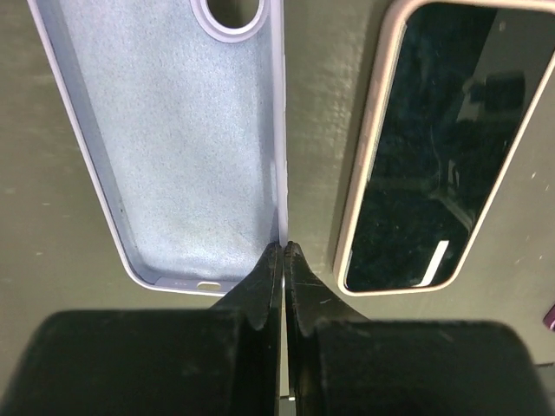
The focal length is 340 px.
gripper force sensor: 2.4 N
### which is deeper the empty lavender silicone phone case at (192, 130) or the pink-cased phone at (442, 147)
the pink-cased phone

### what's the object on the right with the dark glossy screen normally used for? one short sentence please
it's normally used for making calls, messaging and using apps.

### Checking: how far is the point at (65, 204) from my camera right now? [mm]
148 mm

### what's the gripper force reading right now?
2.4 N

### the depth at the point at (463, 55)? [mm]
132 mm

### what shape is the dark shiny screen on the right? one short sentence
it's a long rectangle with rounded corners.

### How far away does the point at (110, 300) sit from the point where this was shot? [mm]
181 mm

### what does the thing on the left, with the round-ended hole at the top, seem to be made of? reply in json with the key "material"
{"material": "silicone with a soft fuzzy lining"}

